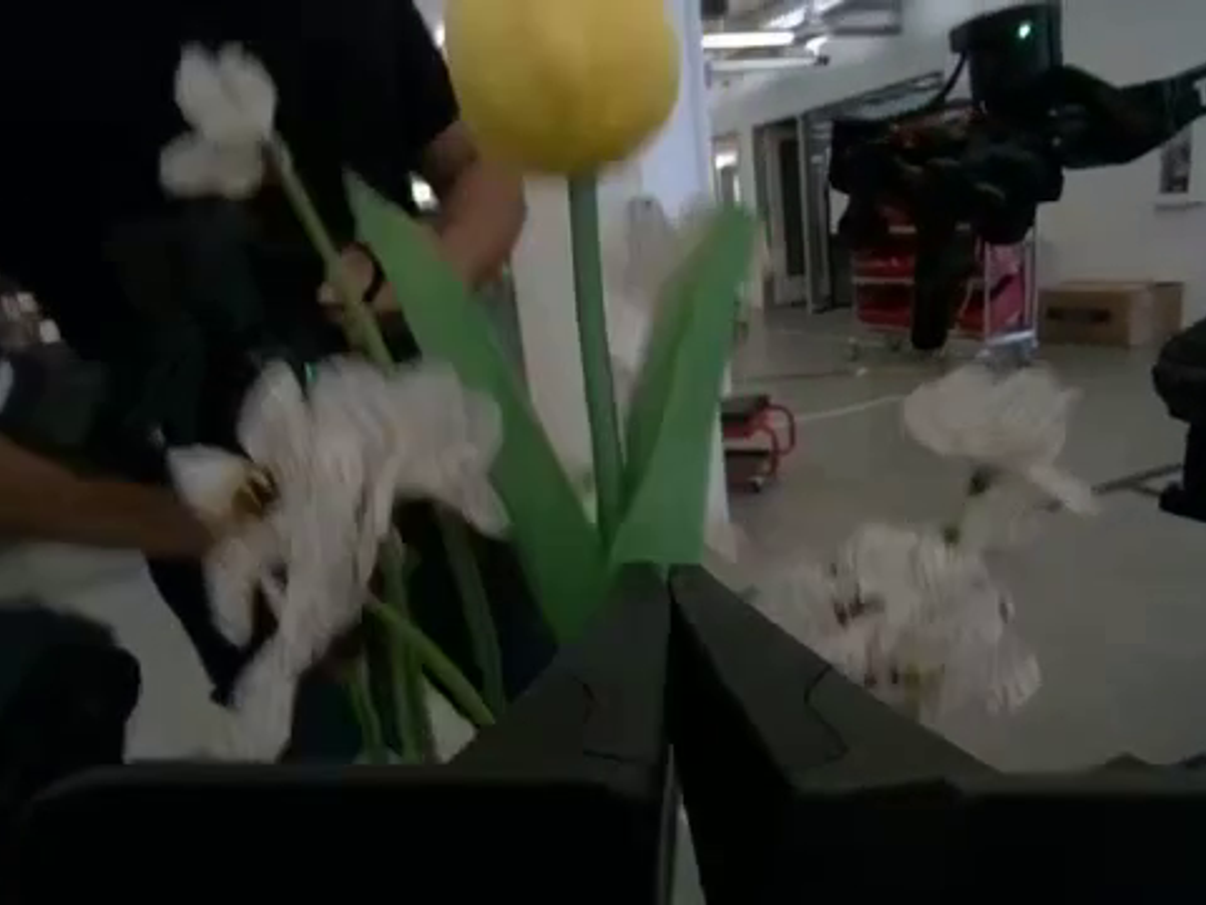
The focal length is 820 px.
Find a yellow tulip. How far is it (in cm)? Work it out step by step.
Pixel: (564, 64)
Opposite edges: (456, 87), (677, 87)
Size in pixels = 677 - 456 = 221 px
Real size ≈ 3.6 cm
Distance = focal length * real size / size in pixels = 820 * 3.6 / 221 = 13.4 cm
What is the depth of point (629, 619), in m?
0.085
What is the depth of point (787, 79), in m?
4.829
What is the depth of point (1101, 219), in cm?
471.7
